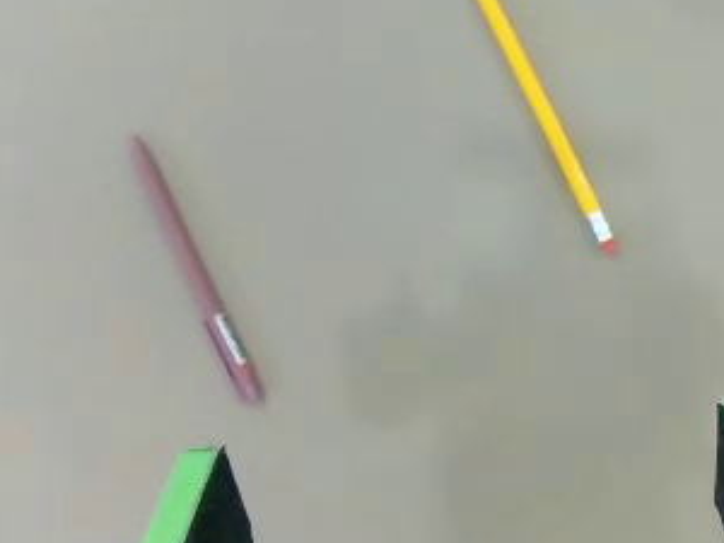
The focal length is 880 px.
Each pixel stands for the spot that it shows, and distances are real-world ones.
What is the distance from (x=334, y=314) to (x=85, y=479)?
169 mm

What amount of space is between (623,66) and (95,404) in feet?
1.030

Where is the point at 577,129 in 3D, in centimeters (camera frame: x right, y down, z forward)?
(9.7, -6.4, 38.1)

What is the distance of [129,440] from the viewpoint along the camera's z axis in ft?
1.447

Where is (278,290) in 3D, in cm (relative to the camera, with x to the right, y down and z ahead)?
(-4.0, 1.0, 41.8)

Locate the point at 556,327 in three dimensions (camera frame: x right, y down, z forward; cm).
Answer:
(8.7, 2.6, 38.8)

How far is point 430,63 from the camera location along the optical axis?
1.298 feet

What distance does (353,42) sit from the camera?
0.404m

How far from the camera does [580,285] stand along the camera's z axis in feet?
1.261

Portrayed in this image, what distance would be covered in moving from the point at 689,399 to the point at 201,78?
279mm

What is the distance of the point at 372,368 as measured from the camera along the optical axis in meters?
0.409

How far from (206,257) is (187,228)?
1.8cm

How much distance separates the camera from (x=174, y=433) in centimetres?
43.5

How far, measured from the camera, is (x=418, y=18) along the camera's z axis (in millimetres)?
396

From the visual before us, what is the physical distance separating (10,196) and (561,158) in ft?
0.954

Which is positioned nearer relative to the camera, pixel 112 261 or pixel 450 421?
pixel 450 421

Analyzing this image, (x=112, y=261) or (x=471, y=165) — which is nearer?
(x=471, y=165)

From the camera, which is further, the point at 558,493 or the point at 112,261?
the point at 112,261

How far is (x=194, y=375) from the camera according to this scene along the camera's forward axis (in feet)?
1.413

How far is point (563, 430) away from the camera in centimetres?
38.9

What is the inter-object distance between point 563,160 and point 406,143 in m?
0.073
